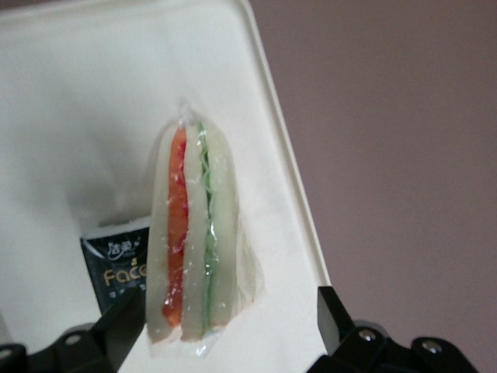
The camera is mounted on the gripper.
Question: Which way should I jog the tool to line it up with the sandwich at (190, 233), left or right?
Answer: left

Question: Is the small black packet at (116, 264) within 40 mm of the gripper's line of approach? (Y/N)
Answer: N

Question: Give the fingertip-relative position of the cream tray at (93, 93), gripper frame.
Answer: 109 mm left; 114 mm up; 82 mm forward

Question: Tell me whether the jaws would still fall short of the small black packet at (116, 264) once pushed 90 mm along their axis. (Y/N)
Answer: N

Question: fingertips to the sandwich at (190, 233), forward component along the approach axis only?
Answer: 37 mm

Question: Please tell me if, in the camera image, the end effector must shift up or down to be aimed at the sandwich at (190, 233).
Answer: up

